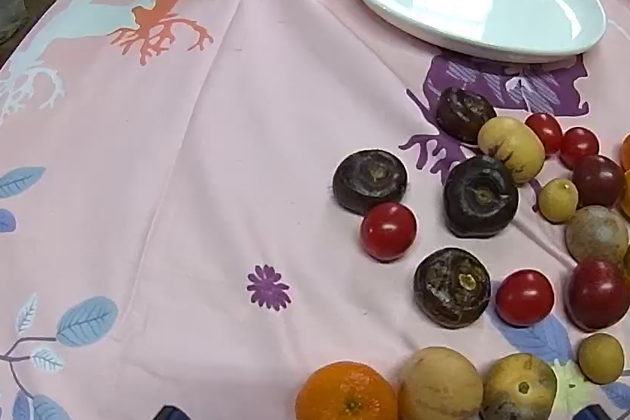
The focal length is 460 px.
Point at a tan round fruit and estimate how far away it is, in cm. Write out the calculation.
Pixel: (441, 392)
Edge pixels: (398, 391), (483, 391)
Apparent size = 483 - 398 = 85 px
Physical size ≈ 3.9 cm
Distance from the camera = focal length · physical size / apparent size = 460 · 3.9 / 85 = 21.1 cm
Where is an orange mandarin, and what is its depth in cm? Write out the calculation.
Pixel: (347, 410)
Edge pixels: (294, 411), (399, 411)
Apparent size = 399 - 294 = 105 px
Physical size ≈ 4.7 cm
Distance from the camera = focal length · physical size / apparent size = 460 · 4.7 / 105 = 20.6 cm
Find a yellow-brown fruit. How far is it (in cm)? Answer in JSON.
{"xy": [519, 392], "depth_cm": 21.2}
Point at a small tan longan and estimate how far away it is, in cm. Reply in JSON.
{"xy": [601, 358], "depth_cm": 23.0}
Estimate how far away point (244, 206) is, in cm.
26.6
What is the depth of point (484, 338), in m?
0.249
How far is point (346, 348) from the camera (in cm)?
23.8
